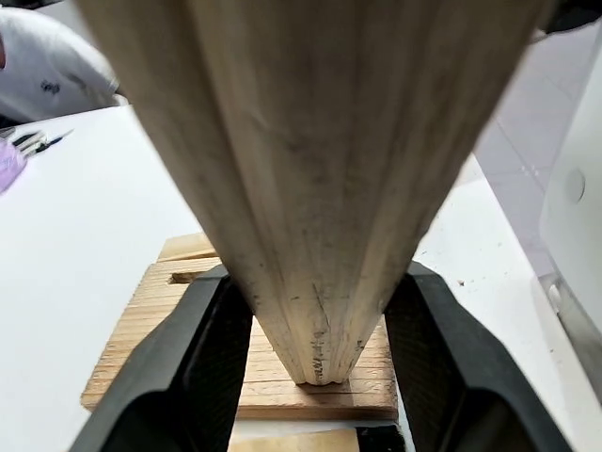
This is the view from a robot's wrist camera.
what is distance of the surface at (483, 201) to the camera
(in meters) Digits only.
0.313
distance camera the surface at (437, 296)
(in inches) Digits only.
2.6
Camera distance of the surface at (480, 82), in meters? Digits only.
0.038
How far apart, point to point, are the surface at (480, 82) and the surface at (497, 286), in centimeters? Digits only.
25.5
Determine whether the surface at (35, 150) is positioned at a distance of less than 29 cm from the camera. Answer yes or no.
no
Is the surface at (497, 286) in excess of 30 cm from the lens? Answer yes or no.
no
